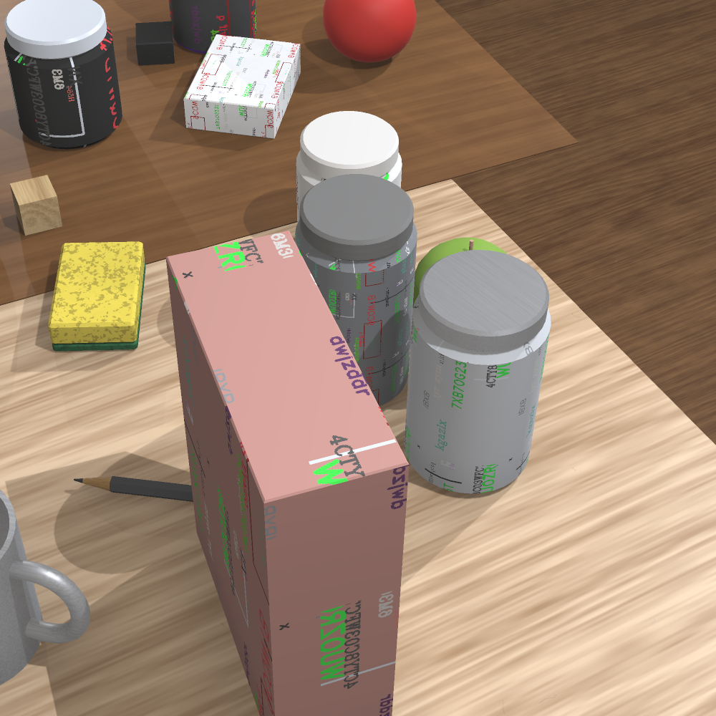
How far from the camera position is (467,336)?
685 mm

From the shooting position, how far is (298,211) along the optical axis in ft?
2.945

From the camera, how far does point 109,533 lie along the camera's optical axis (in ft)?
2.462

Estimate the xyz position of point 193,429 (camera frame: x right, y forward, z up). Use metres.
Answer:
(-0.083, 0.654, -0.036)

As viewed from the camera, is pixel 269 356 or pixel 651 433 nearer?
pixel 269 356

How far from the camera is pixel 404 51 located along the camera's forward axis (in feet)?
3.699

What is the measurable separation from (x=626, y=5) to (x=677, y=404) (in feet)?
4.180

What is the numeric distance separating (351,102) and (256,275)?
50.6 cm

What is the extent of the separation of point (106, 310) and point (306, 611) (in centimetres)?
34.9

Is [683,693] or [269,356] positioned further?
[683,693]

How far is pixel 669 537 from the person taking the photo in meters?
0.755

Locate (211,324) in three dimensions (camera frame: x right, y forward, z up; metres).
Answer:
(-0.065, 0.572, 0.015)

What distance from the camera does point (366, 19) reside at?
106.1 cm

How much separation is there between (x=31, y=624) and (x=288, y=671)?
0.162 meters

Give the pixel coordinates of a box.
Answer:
(243, 86)

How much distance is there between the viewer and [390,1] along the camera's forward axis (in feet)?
3.488

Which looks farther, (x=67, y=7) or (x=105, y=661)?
(x=67, y=7)

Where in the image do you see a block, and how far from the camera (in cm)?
[36,205], 92.6 cm

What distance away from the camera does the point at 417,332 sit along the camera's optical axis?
0.710m
